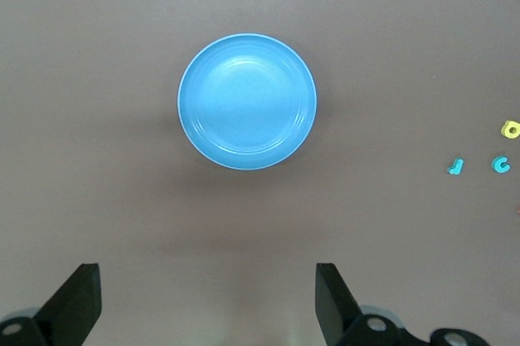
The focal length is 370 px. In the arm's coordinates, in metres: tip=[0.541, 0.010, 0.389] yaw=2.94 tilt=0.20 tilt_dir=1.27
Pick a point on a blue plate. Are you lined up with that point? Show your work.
Blue plate: pixel (246, 100)
Where the gripper would land: (230, 100)
Error right in the picture ≈ 0.025 m
Error up in the picture ≈ 0.000 m
Picture right, in the arm's axes = (cos(yaw), sin(yaw)) = (cos(2.94), sin(2.94)) = (-0.980, 0.200)
Picture up, in the arm's axes = (-sin(yaw), cos(yaw)) = (-0.200, -0.980)
Move = error right × picture right + error up × picture up = 0.025 × (-0.980, 0.200) + 0.000 × (-0.200, -0.980) = (-0.025, 0.005) m
New position = tip + move = (0.541, 0.010) + (-0.025, 0.005) = (0.516, 0.015) m
Length of the move = √((-0.025)² + 0.005²) = 0.025 m
Lined up (within 0.02 m)? 0.025 ≥ 0.02, so no
